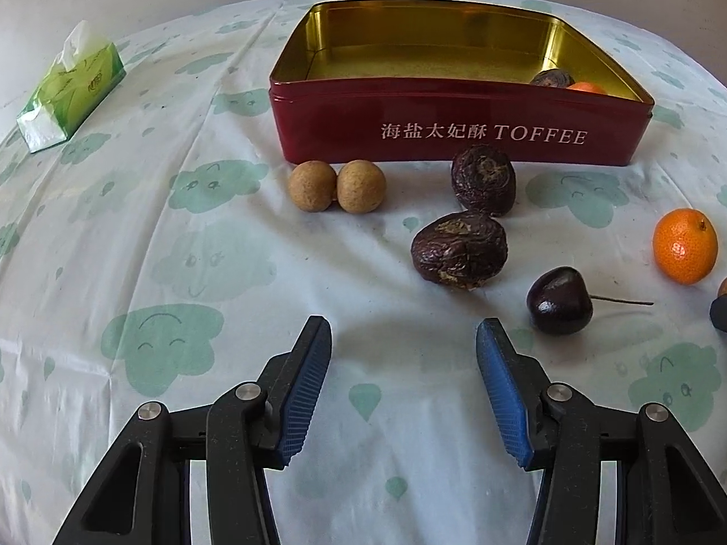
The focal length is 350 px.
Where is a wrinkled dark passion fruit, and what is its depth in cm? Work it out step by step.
Position in the image: (460, 249)
Edge pixels: (413, 261), (506, 242)
Span in pixels = √((506 - 413)² + (261 - 242)²) = 95 px
Actual span ≈ 3.6 cm
Distance = focal length · actual span / span in pixels = 350 · 3.6 / 95 = 13.3 cm
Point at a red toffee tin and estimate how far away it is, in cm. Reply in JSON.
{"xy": [457, 128], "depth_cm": 17.7}
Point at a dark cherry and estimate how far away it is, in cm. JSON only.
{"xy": [559, 301], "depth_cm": 12.1}
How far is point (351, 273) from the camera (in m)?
0.147
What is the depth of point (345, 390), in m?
0.115
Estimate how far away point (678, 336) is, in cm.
12.6
